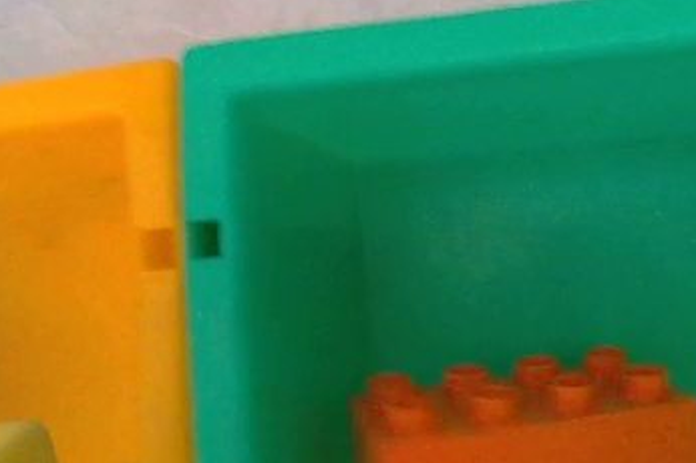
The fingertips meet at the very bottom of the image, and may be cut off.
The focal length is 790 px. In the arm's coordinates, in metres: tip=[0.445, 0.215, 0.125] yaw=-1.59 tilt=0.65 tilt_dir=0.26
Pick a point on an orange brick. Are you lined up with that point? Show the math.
Orange brick: pixel (471, 459)
Going straight down, the gripper lands at: (477, 398)
Offset right in the image ~ -0.001 m
Offset up in the image ~ -0.010 m
Image right, in the arm's axes = (cos(yaw), sin(yaw)) = (cos(-1.59), sin(-1.59)) = (-0.019, -1.000)
Image up, in the arm's axes = (-sin(yaw), cos(yaw)) = (1.000, -0.019)
Move = offset right * image right + offset up * image up = -0.001 * (-0.019, -1.000) + (-0.010) * (1.000, -0.019) = (-0.010, 0.001) m
Goal = tip + move = (0.445, 0.215) + (-0.010, 0.001) = (0.435, 0.216) m
Distance to move = sqrt((-0.010)**2 + 0.001**2) = 0.010 m
Lined up (within 0.02 m)? 0.010 < 0.02, so yes
